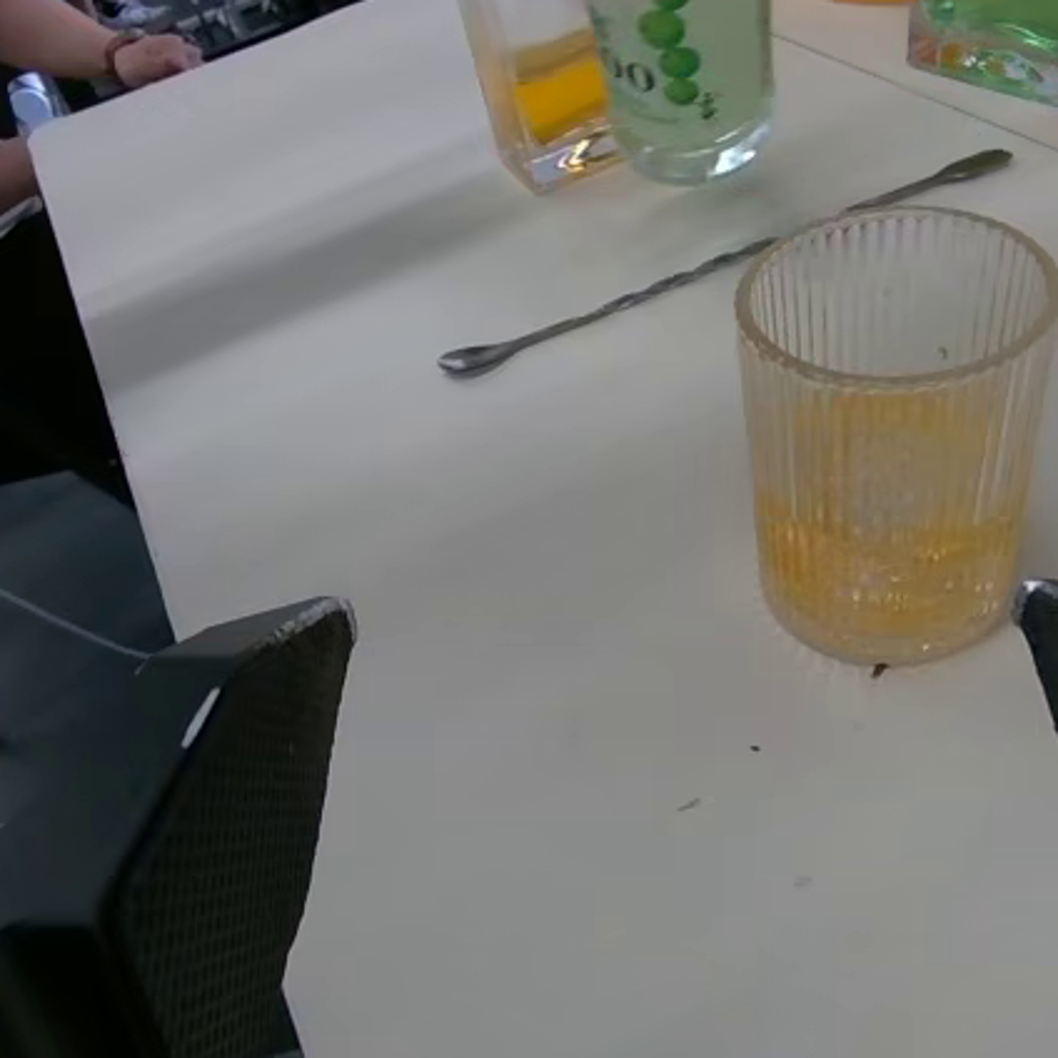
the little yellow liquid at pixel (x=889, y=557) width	6.3 cm
